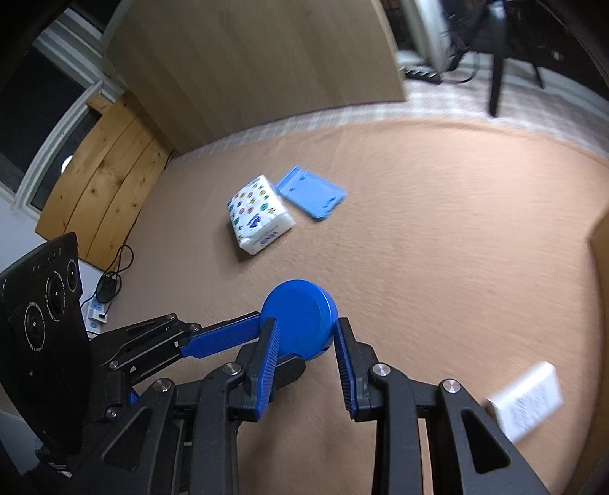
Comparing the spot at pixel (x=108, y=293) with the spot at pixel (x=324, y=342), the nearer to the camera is the spot at pixel (x=324, y=342).
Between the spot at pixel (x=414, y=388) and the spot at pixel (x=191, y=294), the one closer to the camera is the spot at pixel (x=414, y=388).
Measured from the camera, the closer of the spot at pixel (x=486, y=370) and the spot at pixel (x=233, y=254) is the spot at pixel (x=486, y=370).
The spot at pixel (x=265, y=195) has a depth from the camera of 221 mm.
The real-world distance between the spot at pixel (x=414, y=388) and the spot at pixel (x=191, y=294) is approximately 267 mm.
